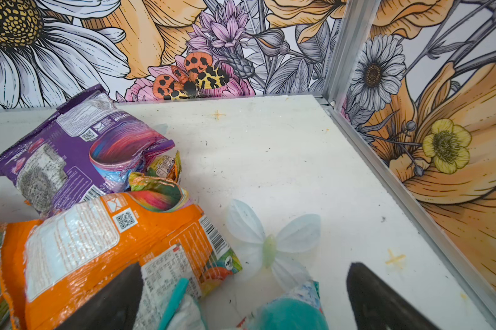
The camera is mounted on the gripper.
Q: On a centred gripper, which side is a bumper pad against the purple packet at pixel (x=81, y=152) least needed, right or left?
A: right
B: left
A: A
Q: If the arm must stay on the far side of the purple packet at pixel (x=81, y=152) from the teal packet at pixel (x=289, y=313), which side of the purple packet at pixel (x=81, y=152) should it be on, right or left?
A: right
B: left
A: B
